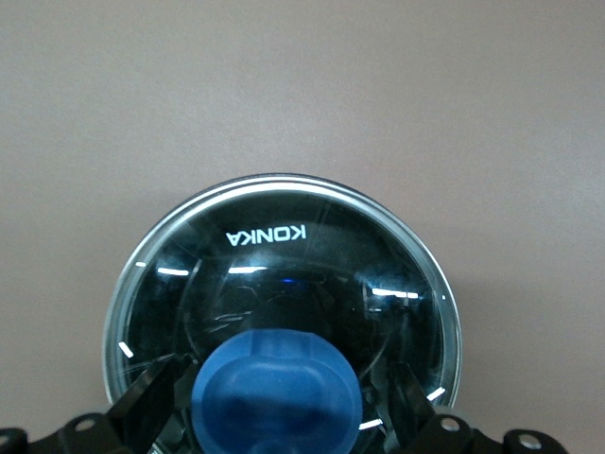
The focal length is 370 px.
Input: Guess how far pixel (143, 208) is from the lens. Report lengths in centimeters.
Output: 25.5
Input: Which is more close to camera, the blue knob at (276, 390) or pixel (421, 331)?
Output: blue knob at (276, 390)
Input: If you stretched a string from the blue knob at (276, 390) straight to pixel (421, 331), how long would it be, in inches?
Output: 3.2
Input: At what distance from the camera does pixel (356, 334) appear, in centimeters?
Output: 17.3
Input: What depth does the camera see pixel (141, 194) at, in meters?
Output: 0.254
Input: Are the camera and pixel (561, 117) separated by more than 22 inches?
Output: No
